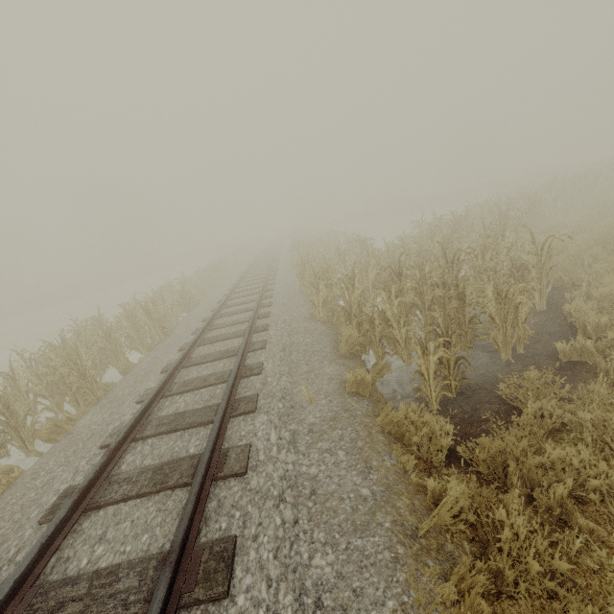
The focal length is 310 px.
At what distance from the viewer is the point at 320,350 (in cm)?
675

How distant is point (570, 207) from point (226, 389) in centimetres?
2173

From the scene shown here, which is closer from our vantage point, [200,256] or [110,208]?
[110,208]

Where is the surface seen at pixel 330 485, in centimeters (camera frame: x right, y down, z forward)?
(26, 198, 339)

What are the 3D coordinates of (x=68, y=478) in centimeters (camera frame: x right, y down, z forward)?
(-333, 239, 429)

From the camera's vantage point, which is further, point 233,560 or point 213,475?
point 213,475

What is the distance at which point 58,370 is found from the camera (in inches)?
291

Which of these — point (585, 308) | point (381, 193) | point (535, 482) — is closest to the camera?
point (535, 482)

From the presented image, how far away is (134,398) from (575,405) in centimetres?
740

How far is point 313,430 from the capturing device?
4.32m

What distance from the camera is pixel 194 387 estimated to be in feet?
19.6

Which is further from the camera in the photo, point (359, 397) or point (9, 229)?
point (9, 229)

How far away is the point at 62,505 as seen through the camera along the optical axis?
148 inches

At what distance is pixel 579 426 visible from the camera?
155 inches

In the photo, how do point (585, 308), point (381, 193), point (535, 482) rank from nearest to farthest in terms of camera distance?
point (535, 482)
point (585, 308)
point (381, 193)

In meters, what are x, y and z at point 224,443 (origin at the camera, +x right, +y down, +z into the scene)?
(-1.15, 1.89, 4.24)

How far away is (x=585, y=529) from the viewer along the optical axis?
2.79m

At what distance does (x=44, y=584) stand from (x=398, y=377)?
216 inches

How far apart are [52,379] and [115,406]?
233 cm
